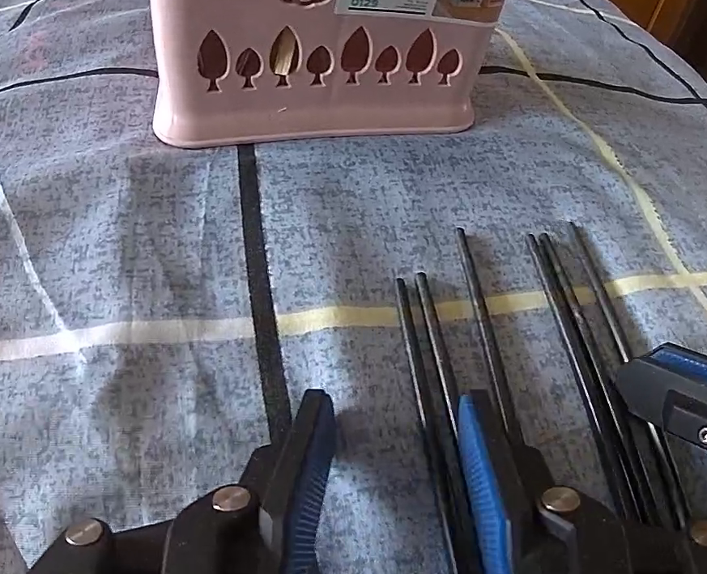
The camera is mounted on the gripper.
dist the cloth-covered worktop at column 27, row 276 to the pink basket at column 325, row 2? Reply in plain English. Answer: The segment joining the cloth-covered worktop at column 27, row 276 and the pink basket at column 325, row 2 has a length of 5.5 inches.
Give me the direct distance from point column 530, row 240 to point column 464, row 213. Reply in plain English. Answer: The distance of point column 530, row 240 from point column 464, row 213 is about 1.1 inches.
Along the optical axis, what's the offset from point column 351, row 291 to point column 464, row 213? Reply in plain English. Answer: Point column 464, row 213 is more remote from the camera than point column 351, row 291 by 1.1 inches.
Of the two, the cloth-covered worktop at column 27, row 276 and point column 95, row 433, which is closest to the camera? Reply in plain English. Answer: The nearer to the camera, of the cloth-covered worktop at column 27, row 276 and point column 95, row 433, is point column 95, row 433.
For this photo, is point column 427, row 440 or the pink basket at column 325, row 2 closer to the camera? Reply in plain English. Answer: Between point column 427, row 440 and the pink basket at column 325, row 2, the one more in the foreground is point column 427, row 440.
